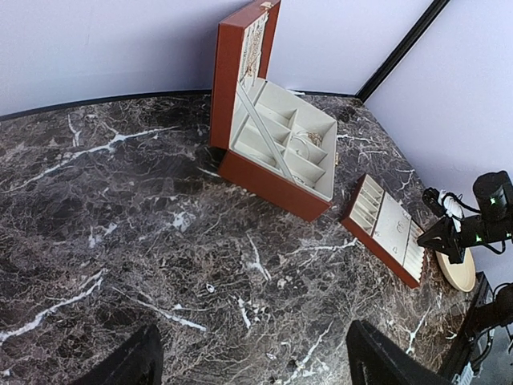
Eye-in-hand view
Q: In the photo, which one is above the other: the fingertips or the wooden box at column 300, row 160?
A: The wooden box at column 300, row 160.
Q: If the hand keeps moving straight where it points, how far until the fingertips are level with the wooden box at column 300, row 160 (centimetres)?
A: Approx. 38.2 centimetres.
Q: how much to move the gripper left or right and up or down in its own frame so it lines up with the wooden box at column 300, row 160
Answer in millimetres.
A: Right by 81 millimetres, then down by 49 millimetres.
